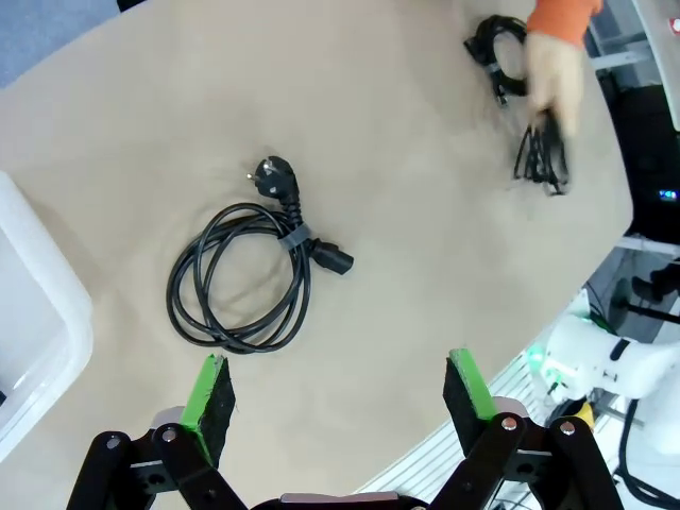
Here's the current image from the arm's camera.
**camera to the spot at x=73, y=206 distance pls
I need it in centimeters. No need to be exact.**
28

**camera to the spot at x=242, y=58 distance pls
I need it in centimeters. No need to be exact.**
32

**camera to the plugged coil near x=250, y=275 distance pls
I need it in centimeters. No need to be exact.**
36

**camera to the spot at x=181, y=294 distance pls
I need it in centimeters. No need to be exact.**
33

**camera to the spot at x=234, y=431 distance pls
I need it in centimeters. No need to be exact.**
37

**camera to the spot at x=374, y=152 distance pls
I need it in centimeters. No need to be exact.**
39

